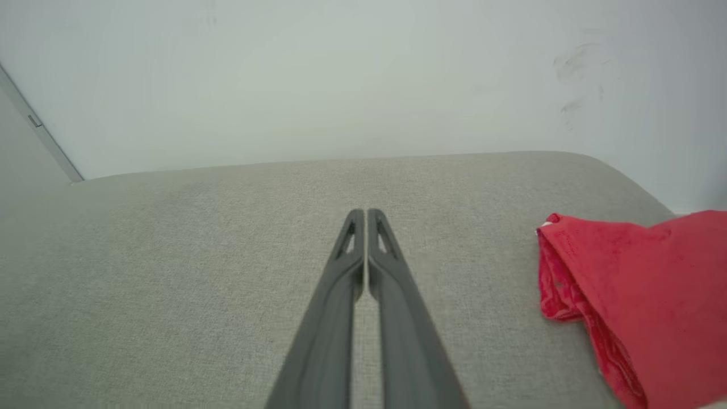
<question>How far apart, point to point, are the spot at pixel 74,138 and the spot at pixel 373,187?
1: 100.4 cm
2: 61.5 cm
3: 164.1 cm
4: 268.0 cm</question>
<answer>1</answer>
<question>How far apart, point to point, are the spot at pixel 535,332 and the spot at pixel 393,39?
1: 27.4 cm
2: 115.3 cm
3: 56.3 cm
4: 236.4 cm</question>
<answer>3</answer>
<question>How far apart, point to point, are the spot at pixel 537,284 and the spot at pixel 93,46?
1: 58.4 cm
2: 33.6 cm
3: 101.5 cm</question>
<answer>3</answer>
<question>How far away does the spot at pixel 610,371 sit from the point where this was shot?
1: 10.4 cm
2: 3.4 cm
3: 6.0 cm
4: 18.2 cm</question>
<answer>4</answer>
